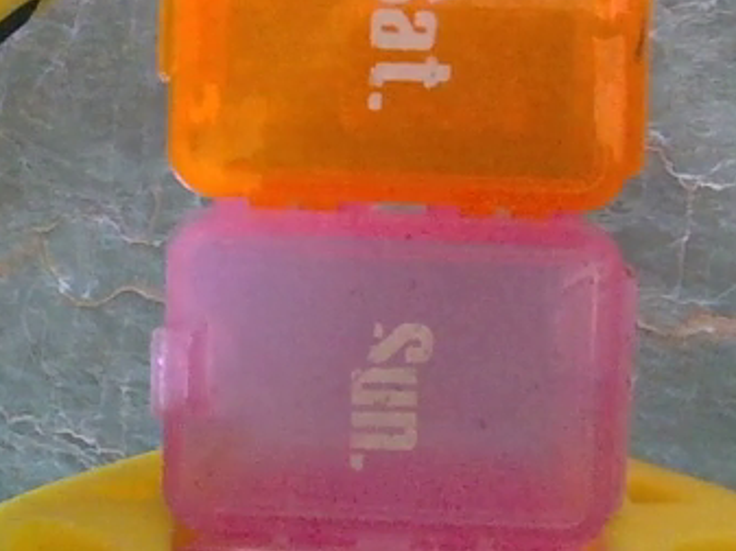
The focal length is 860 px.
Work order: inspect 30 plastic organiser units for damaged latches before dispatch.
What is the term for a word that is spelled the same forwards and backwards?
Such a word is called a palindrome.

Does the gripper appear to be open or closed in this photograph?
It cannot be determined with certainty, as the gripper's fingers are not clearly visible.

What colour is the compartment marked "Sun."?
Translucent pink

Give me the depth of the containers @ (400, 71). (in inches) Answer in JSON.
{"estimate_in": 2.7}

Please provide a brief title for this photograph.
Day-Labelled Compartments on a Veined Surface

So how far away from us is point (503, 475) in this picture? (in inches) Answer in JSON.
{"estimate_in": 2.8}

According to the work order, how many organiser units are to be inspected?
30 units

